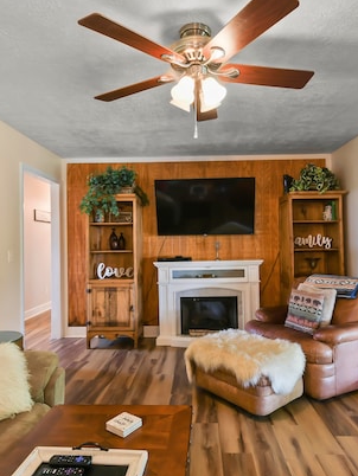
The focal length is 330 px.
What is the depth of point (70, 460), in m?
1.140
